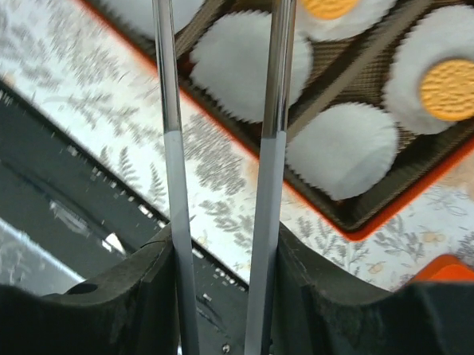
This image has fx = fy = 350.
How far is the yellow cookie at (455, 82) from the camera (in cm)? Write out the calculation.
Physical size ~ 4.8 cm
Edges: (453, 59), (460, 120)
Size in the image = sqrt((460 - 453)**2 + (120 - 59)**2) = 61 px
Depth = focal length * physical size / size in the image = 350 * 4.8 / 61 = 27.5 cm
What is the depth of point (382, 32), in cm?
24.3
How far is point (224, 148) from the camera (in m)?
0.323
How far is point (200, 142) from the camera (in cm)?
32.2
